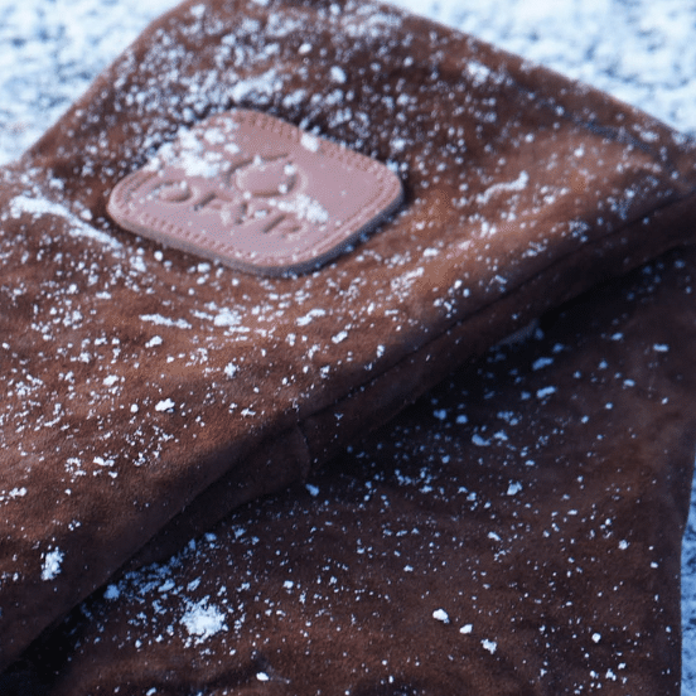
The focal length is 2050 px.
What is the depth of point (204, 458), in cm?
52.5
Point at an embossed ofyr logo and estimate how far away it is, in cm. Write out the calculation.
Position in the image: (256, 196)
Edge pixels: (112, 193), (401, 196)
Apparent size = sqrt((401 - 112)**2 + (196 - 193)**2) = 289 px
Real size ~ 8.8 cm
Depth = focal length * real size / apparent size = 2050 * 8.8 / 289 = 62.4 cm
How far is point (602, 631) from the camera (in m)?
0.517
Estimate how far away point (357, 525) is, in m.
0.542
